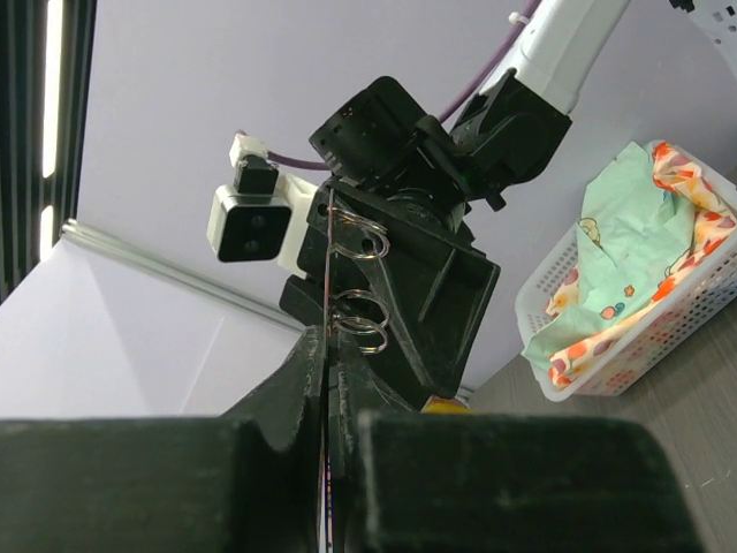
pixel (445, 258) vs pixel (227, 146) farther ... pixel (227, 146)
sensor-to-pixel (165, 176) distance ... 88 centimeters
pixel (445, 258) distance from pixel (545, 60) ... 19 centimeters
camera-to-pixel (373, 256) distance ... 24 centimeters
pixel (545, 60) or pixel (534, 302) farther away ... pixel (534, 302)
